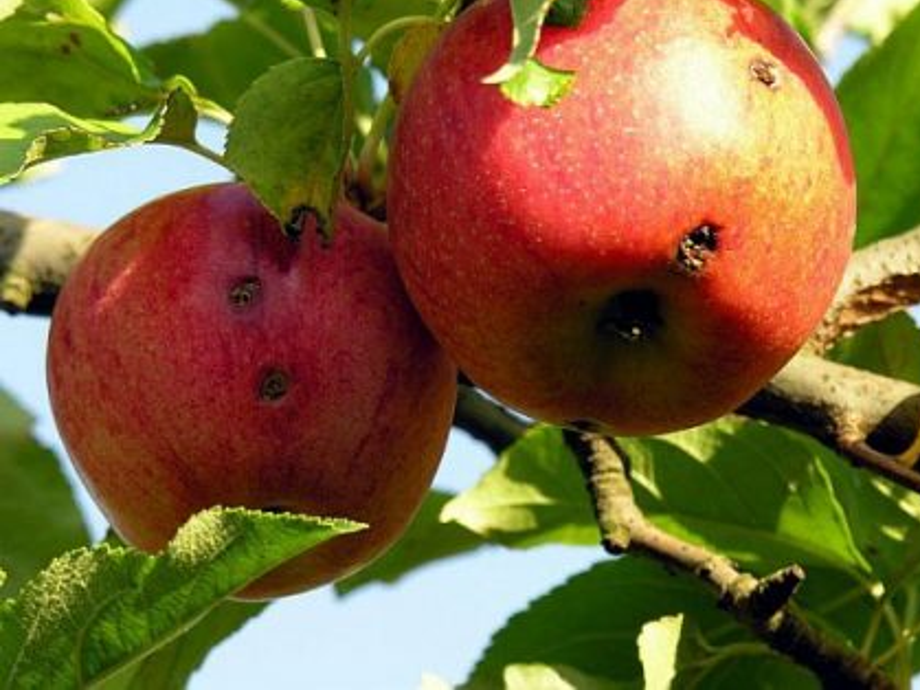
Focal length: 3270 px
* **the smaller red apple at 247,379 physical width (centimetres):** 6.6
* **d(the large red apple at 626,205, the green leaf at 672,484) (centimetres):** 14.6
* **the green leaf at 672,484 length estimate (centimetres):** 8.3
